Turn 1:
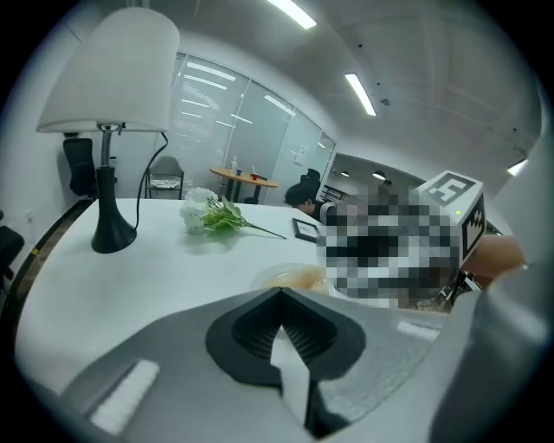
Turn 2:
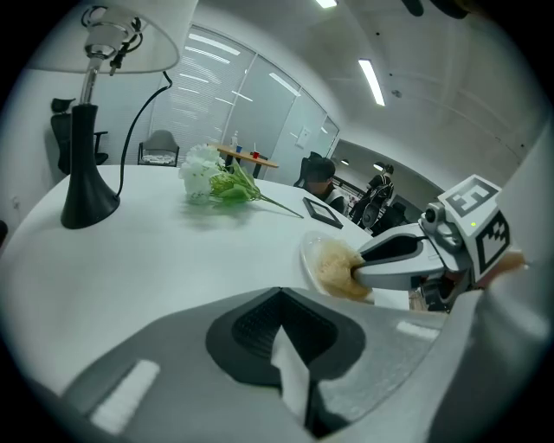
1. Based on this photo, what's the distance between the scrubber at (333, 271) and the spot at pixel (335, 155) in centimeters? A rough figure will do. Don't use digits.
Four hundred ninety-three centimetres.
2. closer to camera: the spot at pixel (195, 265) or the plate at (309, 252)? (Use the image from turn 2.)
The spot at pixel (195, 265).
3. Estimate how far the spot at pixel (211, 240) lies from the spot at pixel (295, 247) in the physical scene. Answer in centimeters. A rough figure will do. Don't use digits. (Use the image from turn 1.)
Twenty-one centimetres.
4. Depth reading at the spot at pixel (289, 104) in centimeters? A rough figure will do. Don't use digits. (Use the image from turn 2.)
One hundred ninety-five centimetres.
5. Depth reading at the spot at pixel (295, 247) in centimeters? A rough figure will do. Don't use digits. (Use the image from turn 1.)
Thirty-five centimetres.
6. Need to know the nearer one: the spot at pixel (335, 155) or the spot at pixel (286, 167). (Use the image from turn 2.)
The spot at pixel (286, 167).
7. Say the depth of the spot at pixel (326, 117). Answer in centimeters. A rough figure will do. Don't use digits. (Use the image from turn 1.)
Two hundred seventy-one centimetres.
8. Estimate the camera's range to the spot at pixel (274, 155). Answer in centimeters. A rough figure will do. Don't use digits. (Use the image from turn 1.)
Two hundred forty-eight centimetres.
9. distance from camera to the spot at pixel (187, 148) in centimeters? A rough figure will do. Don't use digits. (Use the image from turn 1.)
One hundred fifty-three centimetres.
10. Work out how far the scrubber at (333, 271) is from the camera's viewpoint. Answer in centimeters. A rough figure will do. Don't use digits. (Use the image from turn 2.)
Thirteen centimetres.
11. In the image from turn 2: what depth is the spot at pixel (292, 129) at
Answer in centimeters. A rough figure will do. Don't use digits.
Two hundred thirty-five centimetres.
